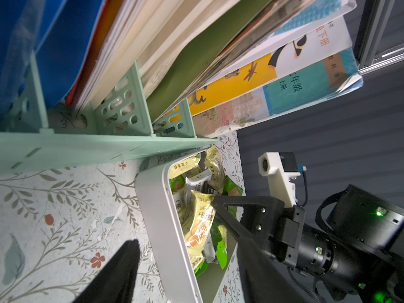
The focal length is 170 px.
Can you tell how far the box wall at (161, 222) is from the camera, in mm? about 217mm
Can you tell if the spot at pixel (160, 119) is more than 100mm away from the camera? yes
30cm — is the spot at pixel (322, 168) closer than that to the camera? no
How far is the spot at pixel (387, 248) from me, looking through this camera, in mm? about 221mm
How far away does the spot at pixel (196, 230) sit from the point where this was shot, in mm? about 233mm
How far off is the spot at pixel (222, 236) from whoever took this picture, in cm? about 29.4cm
